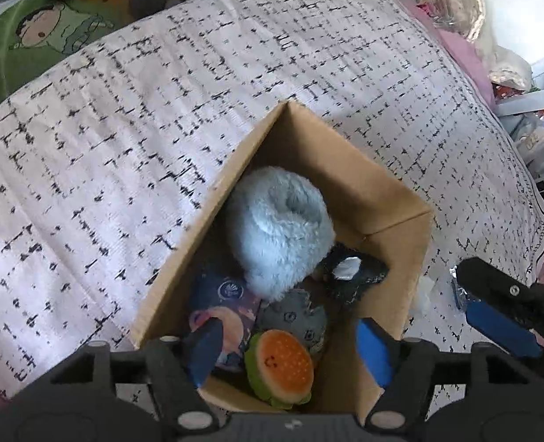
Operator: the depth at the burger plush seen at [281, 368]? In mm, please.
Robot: 215 millimetres
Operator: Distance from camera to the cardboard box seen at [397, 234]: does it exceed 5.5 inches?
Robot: yes
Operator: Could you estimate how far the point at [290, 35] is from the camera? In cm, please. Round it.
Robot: 37 centimetres
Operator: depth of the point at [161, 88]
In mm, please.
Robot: 282 millimetres
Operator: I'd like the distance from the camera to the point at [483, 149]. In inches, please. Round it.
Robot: 20 inches
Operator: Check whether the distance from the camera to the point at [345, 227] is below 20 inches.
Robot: yes
